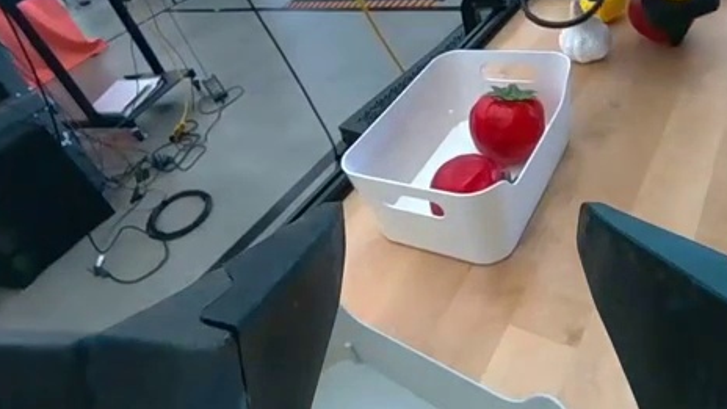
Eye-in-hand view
Direction to move the gripper sideways, away from the white basket at (417, 135): right.
To line the red fruit at (508, 110) up with the gripper, the robot's other arm would have to move it in this image to the left.
